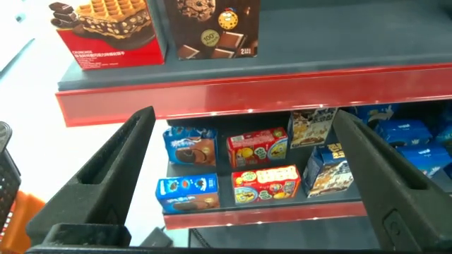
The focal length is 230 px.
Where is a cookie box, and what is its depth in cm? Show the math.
Position in the image: (269, 183)
Endpoints: (233, 188), (301, 180)
Apparent span = √((301 − 233)² + (188 − 180)²) = 68 px
True span ≈ 14.4 cm
Distance from the camera = focal length × true span / apparent span = 230 × 14.4 / 68 = 48.7 cm
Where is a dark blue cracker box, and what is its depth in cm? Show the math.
Position in the image: (186, 193)
Endpoints: (157, 197), (217, 191)
Apparent span = √((217 − 157)² + (197 − 191)²) = 60 px
True span ≈ 12.5 cm
Distance from the camera = focal length × true span / apparent span = 230 × 12.5 / 60 = 47.9 cm
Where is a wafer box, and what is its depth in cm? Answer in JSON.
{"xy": [109, 29], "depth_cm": 21.8}
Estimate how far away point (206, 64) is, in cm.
24.5
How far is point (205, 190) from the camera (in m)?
0.474
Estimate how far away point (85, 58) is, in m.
0.239
